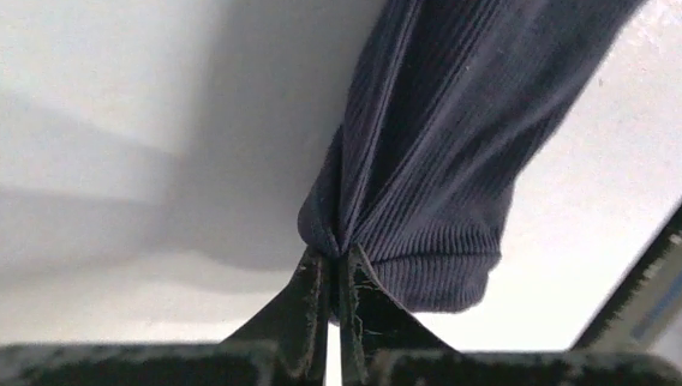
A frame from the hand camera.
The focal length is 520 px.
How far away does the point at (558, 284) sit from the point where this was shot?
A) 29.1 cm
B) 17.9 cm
A
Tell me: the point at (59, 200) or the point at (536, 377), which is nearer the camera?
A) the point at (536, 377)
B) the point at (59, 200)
A
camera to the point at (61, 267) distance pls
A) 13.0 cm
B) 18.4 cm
A
